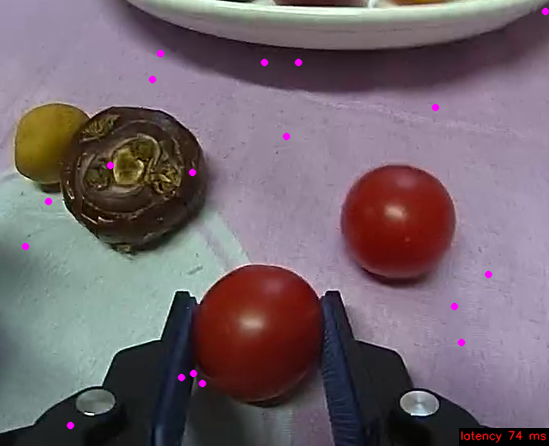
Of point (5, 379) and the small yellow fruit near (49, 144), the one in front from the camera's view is point (5, 379).
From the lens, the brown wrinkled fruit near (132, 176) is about 0.136 metres away.
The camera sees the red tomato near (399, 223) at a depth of 0.118 metres.
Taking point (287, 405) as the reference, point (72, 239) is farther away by 0.031 metres.
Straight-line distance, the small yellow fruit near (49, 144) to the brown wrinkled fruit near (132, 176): 0.034 metres.
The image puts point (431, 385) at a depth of 0.117 metres.
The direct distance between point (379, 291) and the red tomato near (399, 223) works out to 0.024 metres.
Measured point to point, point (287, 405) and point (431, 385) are 0.035 metres apart.
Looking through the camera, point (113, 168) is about 0.137 metres away.
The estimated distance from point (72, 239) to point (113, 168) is 0.030 metres.
